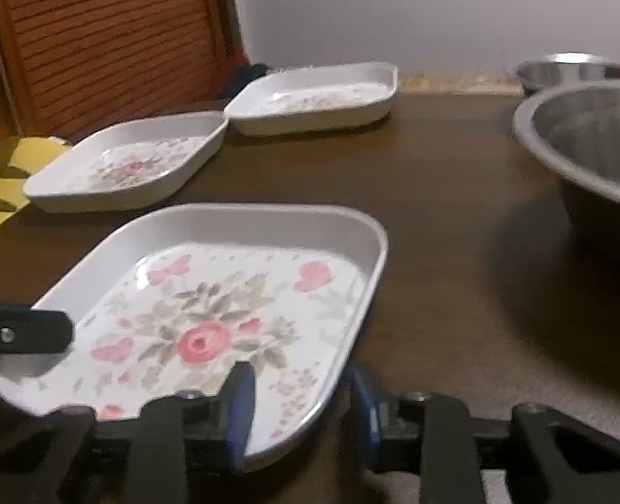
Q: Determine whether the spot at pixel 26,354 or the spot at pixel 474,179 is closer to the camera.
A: Checking the spot at pixel 26,354 against the spot at pixel 474,179, the one with less depth is the spot at pixel 26,354.
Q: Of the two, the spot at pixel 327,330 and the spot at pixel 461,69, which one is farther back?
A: Comparing the spot at pixel 461,69 and the spot at pixel 327,330, the more distant object is the spot at pixel 461,69.
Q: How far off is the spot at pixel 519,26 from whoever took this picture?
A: Relative to the camera, the spot at pixel 519,26 sits at a depth of 1747 mm.
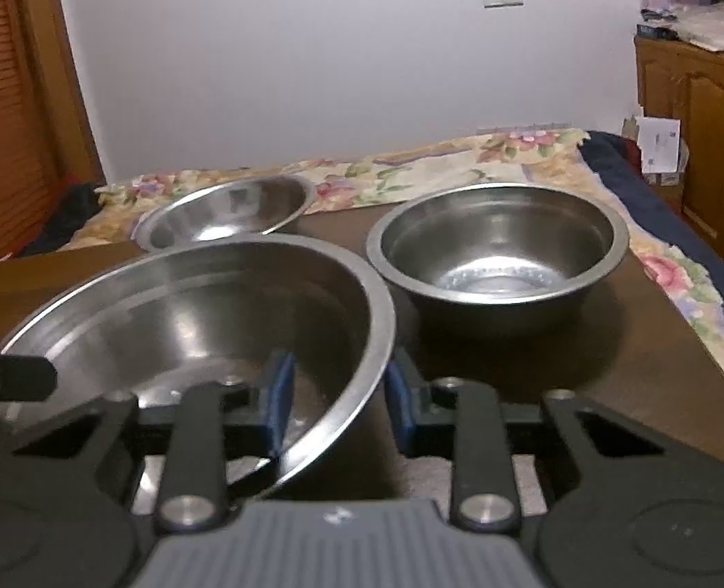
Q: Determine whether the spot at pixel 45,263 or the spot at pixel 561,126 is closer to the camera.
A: Checking the spot at pixel 45,263 against the spot at pixel 561,126, the one with less depth is the spot at pixel 45,263.
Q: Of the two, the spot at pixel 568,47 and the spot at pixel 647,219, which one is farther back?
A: Comparing the spot at pixel 647,219 and the spot at pixel 568,47, the more distant object is the spot at pixel 568,47.
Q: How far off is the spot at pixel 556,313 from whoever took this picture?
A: Relative to the camera, the spot at pixel 556,313 sits at a depth of 200 mm.
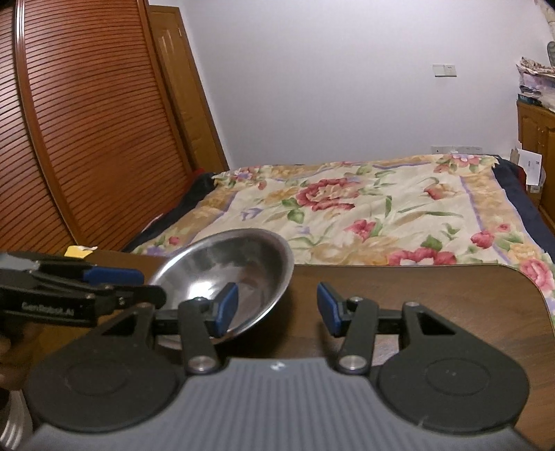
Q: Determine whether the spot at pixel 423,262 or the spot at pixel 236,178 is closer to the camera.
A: Checking the spot at pixel 423,262 against the spot at pixel 236,178, the one with less depth is the spot at pixel 423,262.
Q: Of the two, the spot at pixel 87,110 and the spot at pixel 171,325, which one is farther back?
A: Comparing the spot at pixel 171,325 and the spot at pixel 87,110, the more distant object is the spot at pixel 87,110.
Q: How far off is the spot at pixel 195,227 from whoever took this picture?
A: Relative to the camera, the spot at pixel 195,227 sits at a depth of 925 mm.
